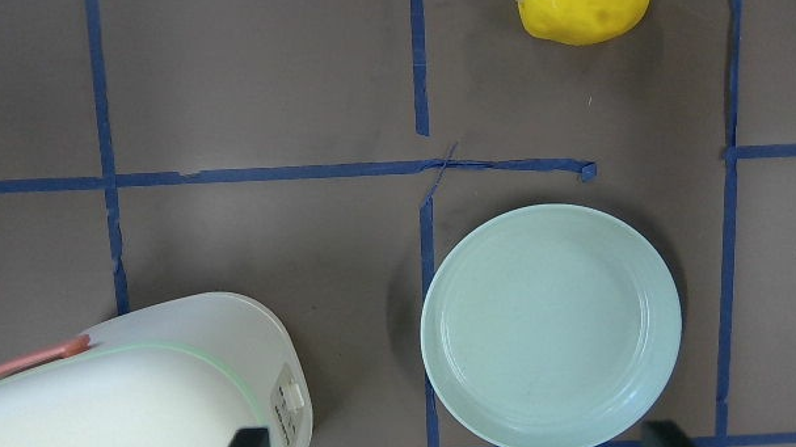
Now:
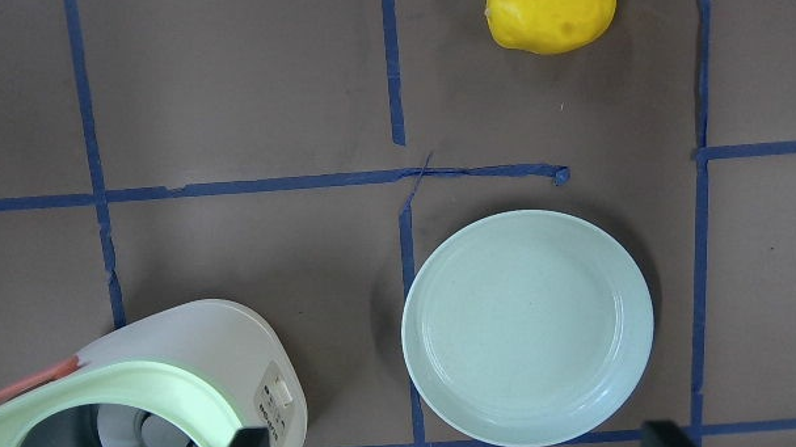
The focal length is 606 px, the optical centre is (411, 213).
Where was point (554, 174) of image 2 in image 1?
[580, 170]
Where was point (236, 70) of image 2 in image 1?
[258, 53]
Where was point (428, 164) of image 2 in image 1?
[451, 156]
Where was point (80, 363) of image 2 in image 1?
[91, 343]
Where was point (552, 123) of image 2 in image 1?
[580, 117]
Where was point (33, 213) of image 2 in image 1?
[38, 196]
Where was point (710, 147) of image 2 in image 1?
[739, 146]
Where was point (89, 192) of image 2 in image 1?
[99, 175]
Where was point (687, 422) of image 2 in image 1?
[712, 433]
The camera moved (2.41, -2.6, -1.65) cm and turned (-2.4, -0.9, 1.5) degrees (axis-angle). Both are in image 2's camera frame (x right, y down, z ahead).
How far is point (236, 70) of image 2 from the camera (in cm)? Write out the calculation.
Same point in image 1: (258, 53)
Lens distortion: small
With the camera's turn undone = (258, 53) rotated by (2.4, 0.9, -1.5) degrees = (262, 30)
Disparity in y = 30 − 70 = -40 px
Pixels from centre = 30 − 213 = -183 px
Depth = (focal length × move down − pixels from centre × move ahead) ÷ disparity = (606 × (-2.6) − (-183) × (-1.65)) ÷ (-40) = (-1575.6 − 301.95) ÷ (-40) = -1877.55 ÷ (-40) = 46.9 cm
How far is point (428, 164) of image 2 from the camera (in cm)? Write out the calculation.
Same point in image 1: (451, 156)
Lens distortion: small
With the camera's turn undone = (451, 156) rotated by (2.4, 0.9, -1.5) degrees = (459, 129)
Disparity in y = 129 − 164 = -35 px
Pixels from centre = 129 − 213 = -84 px
Depth = (focal length × move down − pixels from centre × move ahead) ÷ disparity = (606 × (-2.6) − (-84) × (-1.65)) ÷ (-35) = (-1575.6 − 138.6) ÷ (-35) = -1714.2 ÷ (-35) = 49.0 cm
